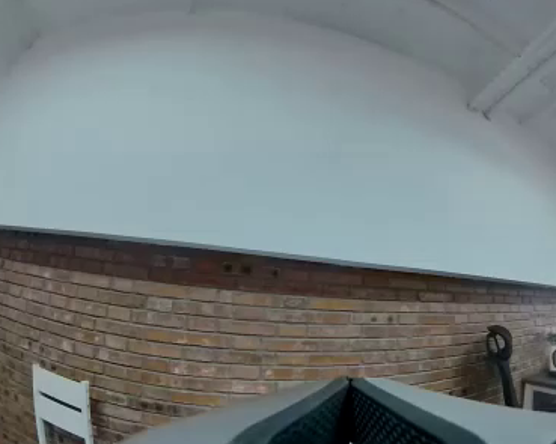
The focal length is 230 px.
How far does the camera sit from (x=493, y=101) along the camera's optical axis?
3.983 ft

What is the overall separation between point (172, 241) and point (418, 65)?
78.16 inches

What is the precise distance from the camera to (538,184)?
1147 millimetres

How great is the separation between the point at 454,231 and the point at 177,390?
4.645ft

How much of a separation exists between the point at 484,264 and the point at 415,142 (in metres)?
0.764

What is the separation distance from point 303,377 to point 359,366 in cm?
24.3

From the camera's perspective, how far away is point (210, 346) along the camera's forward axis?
80.3 cm

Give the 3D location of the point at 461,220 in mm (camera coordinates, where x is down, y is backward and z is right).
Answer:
(-47, -916, 918)

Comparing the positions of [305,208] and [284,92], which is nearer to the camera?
[305,208]

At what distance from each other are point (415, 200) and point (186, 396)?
128.4 centimetres

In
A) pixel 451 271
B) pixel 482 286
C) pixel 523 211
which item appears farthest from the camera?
pixel 523 211

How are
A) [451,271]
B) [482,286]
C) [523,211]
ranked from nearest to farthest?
[451,271], [482,286], [523,211]

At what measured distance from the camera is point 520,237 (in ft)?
3.021

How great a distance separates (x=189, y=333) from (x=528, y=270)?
1.893m

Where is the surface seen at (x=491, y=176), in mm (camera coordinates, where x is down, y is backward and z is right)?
(-374, -1072, 1342)

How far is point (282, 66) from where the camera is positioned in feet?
3.906

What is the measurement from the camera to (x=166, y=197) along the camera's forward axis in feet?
2.841

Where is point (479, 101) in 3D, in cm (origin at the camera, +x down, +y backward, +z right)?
(-104.4, -126.0, 145.1)

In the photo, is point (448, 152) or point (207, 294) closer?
point (207, 294)

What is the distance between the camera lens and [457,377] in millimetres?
727

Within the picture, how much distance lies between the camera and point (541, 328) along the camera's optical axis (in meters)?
0.806

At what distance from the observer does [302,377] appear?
76.0cm
